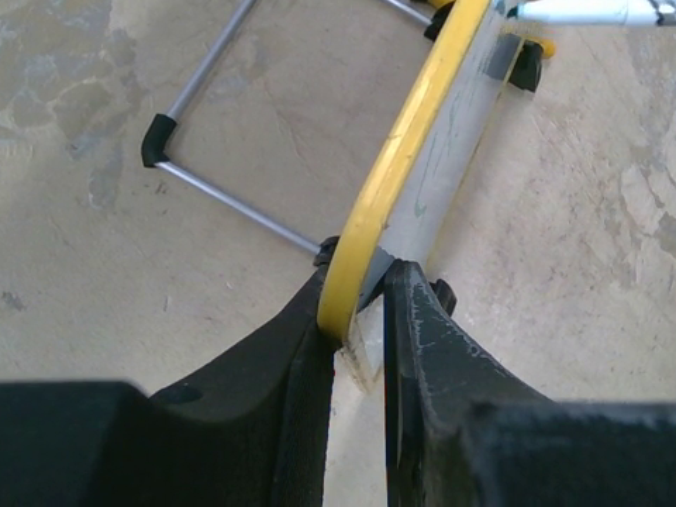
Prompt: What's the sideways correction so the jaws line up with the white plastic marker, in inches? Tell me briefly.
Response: 3 inches right.

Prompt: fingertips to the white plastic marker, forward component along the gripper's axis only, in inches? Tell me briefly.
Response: Looks like 2 inches.

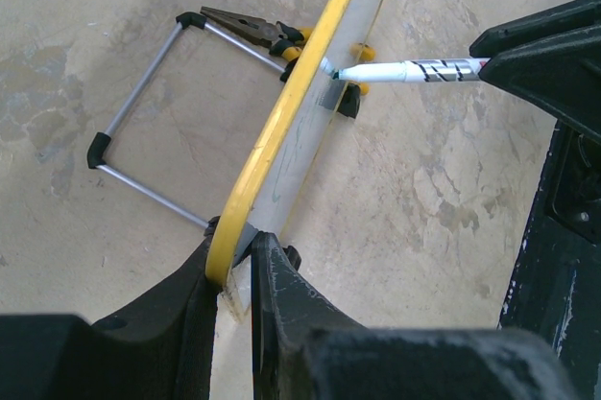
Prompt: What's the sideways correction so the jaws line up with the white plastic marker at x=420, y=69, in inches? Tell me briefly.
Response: 3 inches right.

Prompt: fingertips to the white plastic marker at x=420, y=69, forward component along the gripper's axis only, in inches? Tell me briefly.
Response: Looks like 3 inches.

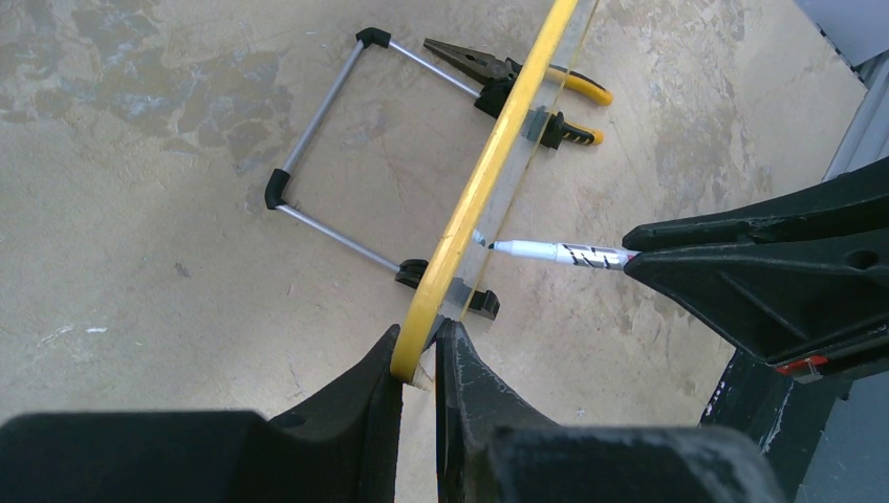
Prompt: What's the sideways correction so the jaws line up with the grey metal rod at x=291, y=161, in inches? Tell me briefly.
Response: 4 inches left.

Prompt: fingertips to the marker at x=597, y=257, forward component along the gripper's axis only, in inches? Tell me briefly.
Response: Looks like 2 inches.

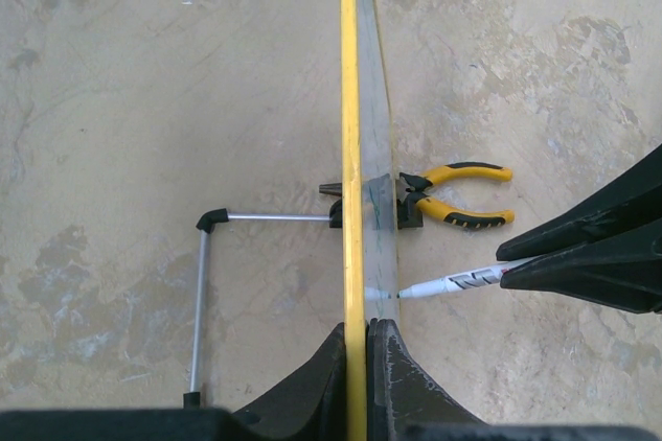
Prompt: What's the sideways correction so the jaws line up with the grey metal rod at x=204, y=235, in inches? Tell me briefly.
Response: 5 inches left.

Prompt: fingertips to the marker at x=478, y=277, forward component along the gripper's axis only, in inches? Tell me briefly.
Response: Looks like 3 inches.

